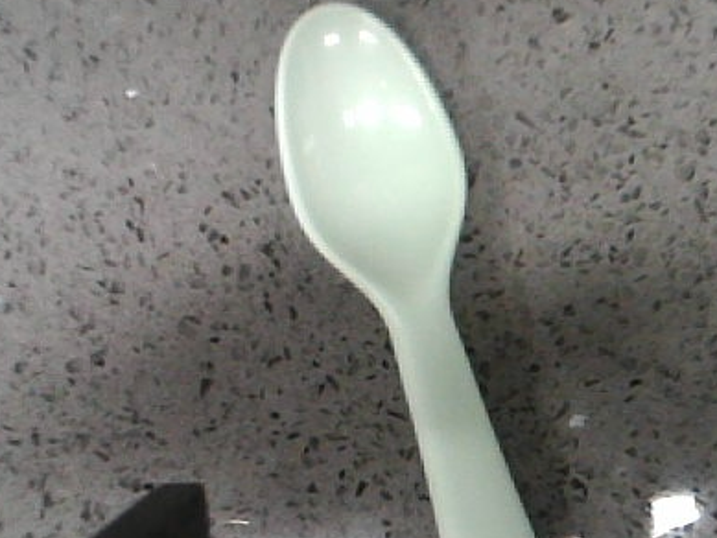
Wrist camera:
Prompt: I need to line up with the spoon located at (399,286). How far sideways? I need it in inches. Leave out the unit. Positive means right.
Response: -0.6

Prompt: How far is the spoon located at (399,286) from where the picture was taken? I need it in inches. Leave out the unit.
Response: 6.8

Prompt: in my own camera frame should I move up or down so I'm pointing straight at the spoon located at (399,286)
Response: up

